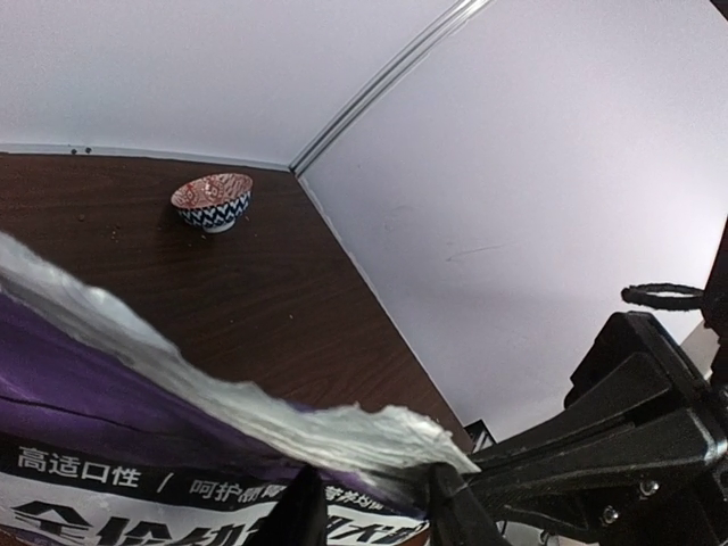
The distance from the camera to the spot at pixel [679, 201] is 52.9 cm.
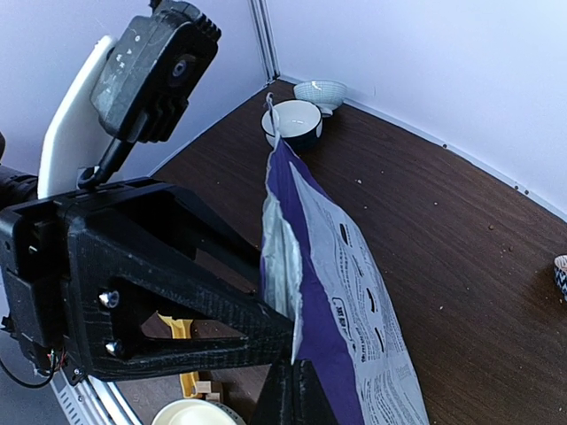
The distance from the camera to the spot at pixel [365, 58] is 55.7 cm.
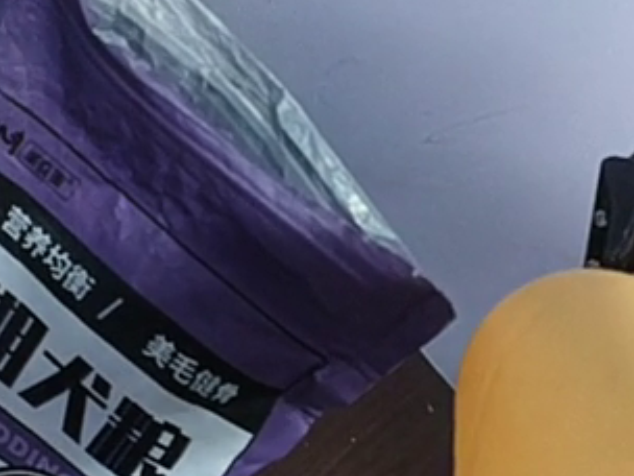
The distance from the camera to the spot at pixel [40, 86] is 18.3 cm.
